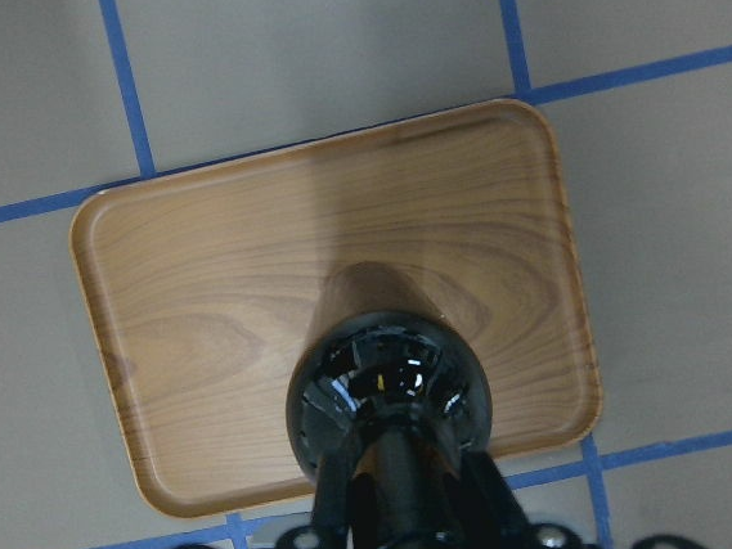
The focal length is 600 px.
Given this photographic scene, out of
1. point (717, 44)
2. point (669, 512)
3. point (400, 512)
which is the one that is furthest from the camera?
point (669, 512)

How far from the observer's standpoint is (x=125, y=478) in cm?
40.6

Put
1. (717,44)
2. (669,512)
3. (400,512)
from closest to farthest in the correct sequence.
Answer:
(400,512) < (717,44) < (669,512)

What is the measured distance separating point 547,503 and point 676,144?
0.248 meters

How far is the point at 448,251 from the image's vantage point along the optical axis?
0.380m

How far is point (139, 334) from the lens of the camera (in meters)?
0.392

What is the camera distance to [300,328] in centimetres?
38.9

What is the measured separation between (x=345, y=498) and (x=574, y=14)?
1.108 ft

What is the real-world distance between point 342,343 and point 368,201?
0.192 meters

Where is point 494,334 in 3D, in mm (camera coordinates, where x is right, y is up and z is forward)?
(83, -39, 385)

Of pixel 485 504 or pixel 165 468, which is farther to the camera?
pixel 165 468

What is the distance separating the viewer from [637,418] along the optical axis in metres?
0.394

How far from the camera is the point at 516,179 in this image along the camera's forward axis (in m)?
0.373

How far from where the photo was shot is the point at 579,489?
1.315 ft

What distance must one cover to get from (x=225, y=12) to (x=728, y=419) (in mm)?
418

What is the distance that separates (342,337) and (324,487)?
6.8 centimetres

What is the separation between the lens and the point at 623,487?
0.400 meters

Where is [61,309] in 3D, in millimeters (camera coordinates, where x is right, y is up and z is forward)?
(-202, -23, 393)

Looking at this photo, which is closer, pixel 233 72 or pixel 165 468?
pixel 233 72

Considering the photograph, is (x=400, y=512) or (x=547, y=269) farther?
(x=547, y=269)

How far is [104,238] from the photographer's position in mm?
385

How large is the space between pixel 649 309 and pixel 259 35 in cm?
30.3

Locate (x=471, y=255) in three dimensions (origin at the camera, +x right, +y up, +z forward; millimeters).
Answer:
(67, 12, 380)
